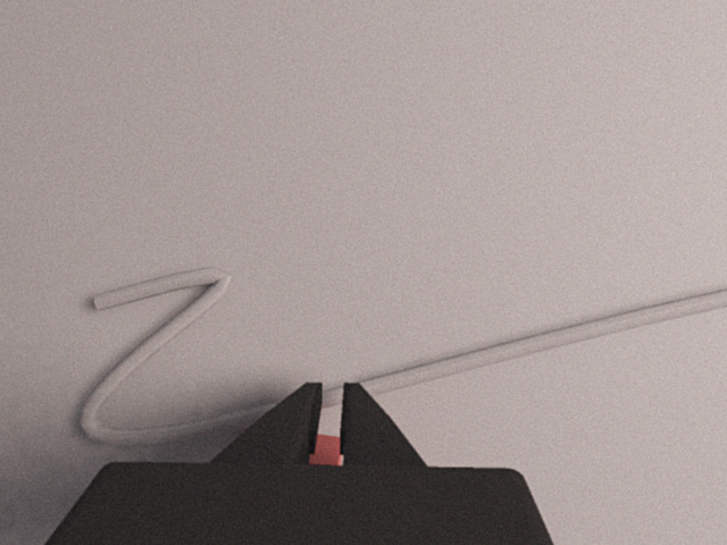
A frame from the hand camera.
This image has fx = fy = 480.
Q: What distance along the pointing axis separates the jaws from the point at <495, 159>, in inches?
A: It's 1.7 in.
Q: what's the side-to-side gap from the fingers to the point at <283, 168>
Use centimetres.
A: Maybe 2.2 cm left.
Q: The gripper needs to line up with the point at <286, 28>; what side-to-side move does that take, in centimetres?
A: 2.0 cm left, approximately.
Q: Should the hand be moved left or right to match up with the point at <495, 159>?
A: Pretty sure it's right.
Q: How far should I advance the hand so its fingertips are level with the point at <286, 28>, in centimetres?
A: Still 6.5 cm.
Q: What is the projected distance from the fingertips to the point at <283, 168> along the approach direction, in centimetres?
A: About 4.6 cm along the axis.
